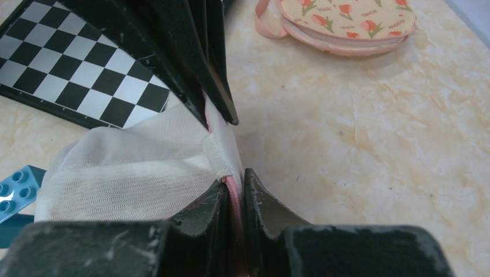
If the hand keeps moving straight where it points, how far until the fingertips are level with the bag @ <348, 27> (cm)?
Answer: 25.7
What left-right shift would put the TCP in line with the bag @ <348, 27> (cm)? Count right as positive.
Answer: 14.6
